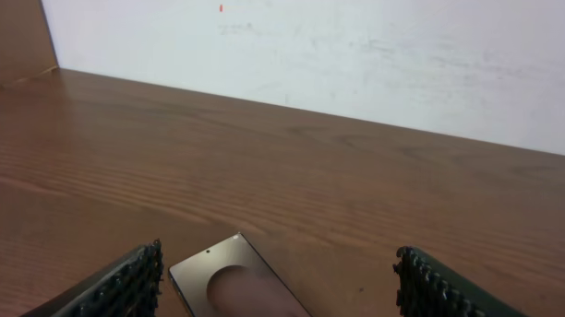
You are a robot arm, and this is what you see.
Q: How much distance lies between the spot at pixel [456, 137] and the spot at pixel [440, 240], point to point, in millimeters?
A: 338mm
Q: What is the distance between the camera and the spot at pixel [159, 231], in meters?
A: 0.304m
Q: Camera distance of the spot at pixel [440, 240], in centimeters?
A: 34.5cm
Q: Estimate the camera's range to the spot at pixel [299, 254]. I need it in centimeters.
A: 30.2cm
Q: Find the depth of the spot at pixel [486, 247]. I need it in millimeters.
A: 344mm
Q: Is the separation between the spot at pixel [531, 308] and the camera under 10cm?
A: Nope
